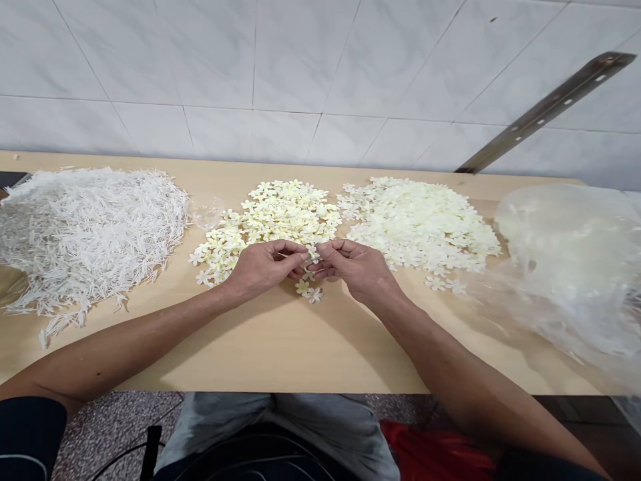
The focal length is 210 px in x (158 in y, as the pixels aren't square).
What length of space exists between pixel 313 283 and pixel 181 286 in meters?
0.223

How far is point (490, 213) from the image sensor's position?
64.7 centimetres

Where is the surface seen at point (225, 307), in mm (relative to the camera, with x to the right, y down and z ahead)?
(-116, 112, 242)

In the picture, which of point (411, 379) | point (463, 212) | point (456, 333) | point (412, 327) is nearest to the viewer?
point (412, 327)

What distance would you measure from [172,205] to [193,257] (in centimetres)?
16.0

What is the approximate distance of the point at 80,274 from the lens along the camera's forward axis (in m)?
0.233

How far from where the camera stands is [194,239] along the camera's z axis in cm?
35.7

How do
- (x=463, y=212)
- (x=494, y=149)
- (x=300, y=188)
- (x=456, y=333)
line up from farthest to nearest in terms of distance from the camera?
(x=494, y=149), (x=463, y=212), (x=300, y=188), (x=456, y=333)

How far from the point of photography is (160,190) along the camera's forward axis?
1.235ft

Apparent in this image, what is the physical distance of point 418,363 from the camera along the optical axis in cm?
31.5

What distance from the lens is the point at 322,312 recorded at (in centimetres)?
35.2

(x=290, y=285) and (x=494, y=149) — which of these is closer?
(x=290, y=285)

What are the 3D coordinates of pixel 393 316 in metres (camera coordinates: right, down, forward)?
(0.085, 0.125, 0.304)

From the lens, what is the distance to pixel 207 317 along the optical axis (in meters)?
0.233

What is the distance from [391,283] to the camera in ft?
1.014

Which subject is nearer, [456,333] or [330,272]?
[330,272]

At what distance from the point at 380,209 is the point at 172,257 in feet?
1.454

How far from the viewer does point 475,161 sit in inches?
28.14

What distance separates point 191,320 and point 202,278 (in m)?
0.113

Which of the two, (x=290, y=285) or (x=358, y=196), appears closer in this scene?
(x=290, y=285)

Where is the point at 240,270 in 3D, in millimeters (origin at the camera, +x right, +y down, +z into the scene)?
(-105, 53, 261)

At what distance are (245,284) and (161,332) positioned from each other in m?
0.117

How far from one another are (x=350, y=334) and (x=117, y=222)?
451 mm
